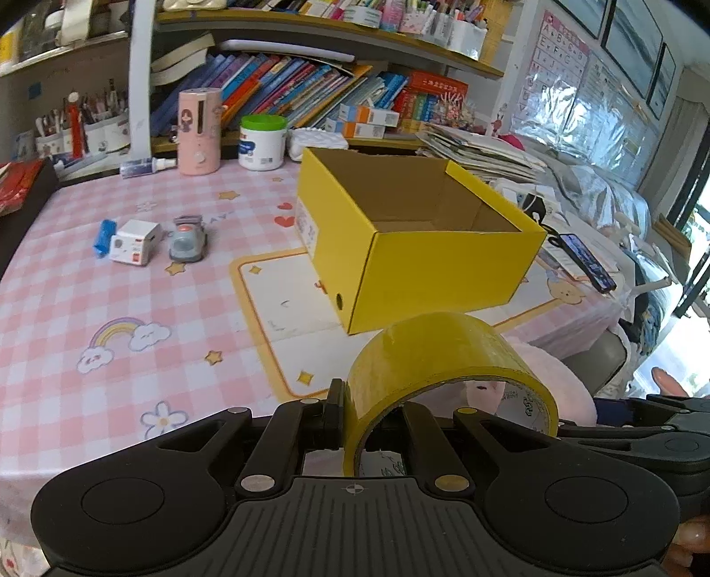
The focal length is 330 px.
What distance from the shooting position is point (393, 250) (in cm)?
27.9

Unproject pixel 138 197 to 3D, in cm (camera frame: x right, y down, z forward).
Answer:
(-37.9, -19.0, 46.6)

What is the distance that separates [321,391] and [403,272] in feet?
0.427

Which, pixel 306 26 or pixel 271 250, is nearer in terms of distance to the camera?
pixel 271 250

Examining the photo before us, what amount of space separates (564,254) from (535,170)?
28.8 centimetres

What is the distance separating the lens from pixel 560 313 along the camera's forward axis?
1.492 ft

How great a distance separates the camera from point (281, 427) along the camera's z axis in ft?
0.279

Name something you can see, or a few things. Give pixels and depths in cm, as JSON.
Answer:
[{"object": "green lid", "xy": [264, 123], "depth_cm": 54.5}, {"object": "grey toy car", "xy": [188, 241], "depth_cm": 35.0}, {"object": "small blue-and-white toy truck", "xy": [133, 241], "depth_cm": 33.5}, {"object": "pink cylindrical humidifier", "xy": [199, 131], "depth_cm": 49.3}]

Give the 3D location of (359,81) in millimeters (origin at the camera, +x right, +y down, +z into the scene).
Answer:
(9, -580, 716)

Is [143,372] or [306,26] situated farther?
[306,26]

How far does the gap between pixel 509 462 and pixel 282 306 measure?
12.24 inches

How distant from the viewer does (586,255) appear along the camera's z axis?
1.946ft

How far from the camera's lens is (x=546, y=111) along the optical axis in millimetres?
1298

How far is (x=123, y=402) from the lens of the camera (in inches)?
8.90

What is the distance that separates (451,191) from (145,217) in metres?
0.490

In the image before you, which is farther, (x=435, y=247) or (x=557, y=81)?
(x=557, y=81)

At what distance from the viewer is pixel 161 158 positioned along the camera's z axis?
23.17 inches

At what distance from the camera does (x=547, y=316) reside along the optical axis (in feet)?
1.445
